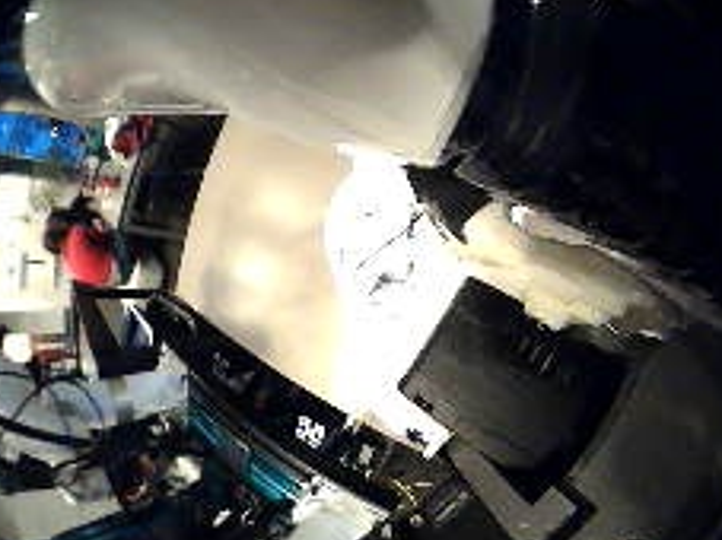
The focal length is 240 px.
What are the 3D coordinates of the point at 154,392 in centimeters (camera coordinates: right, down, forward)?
(-43.2, 24.5, 35.5)

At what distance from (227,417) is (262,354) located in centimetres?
14.5

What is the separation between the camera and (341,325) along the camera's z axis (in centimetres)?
34.1

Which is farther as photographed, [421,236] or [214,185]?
[214,185]

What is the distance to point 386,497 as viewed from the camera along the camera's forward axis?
0.259 m

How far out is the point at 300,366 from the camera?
1.179 ft

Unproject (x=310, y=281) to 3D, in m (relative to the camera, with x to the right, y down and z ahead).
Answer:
(-0.080, 0.017, 0.371)

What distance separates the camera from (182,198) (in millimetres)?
1591

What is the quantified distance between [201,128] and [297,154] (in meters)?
1.917

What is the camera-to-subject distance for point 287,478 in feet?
0.980

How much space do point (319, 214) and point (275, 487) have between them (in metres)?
0.486

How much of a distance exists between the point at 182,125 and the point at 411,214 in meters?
2.421

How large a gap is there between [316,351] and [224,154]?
517 millimetres

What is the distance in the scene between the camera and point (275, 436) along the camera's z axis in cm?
32.4

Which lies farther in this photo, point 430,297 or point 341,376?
point 341,376

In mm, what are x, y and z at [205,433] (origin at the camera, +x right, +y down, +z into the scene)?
(-331, 340, 376)

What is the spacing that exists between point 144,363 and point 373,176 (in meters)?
0.804

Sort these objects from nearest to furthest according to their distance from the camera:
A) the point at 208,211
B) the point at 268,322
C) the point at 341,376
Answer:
the point at 341,376 → the point at 268,322 → the point at 208,211

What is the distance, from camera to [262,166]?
0.446m

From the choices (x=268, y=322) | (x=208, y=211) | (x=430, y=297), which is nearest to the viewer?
(x=430, y=297)

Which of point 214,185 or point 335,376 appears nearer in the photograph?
point 335,376

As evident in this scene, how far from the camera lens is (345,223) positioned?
304mm

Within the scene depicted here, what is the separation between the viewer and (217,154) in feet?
1.714
